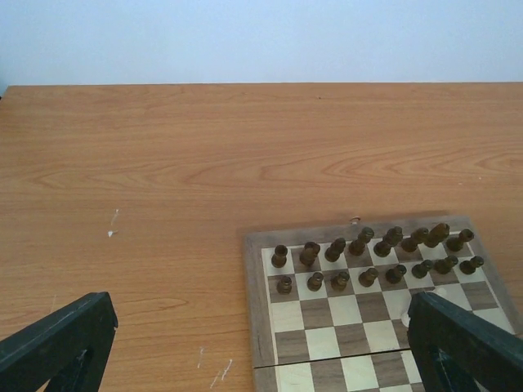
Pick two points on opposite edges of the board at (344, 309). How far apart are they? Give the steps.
Real size: about 28.3 cm
Opposite edges: (250, 317), (508, 297)
Size in pixels = sqrt((508 - 250)^2 + (317 - 297)^2) = 259 px
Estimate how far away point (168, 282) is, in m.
0.365
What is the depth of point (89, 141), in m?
0.473
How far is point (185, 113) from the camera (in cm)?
51.1
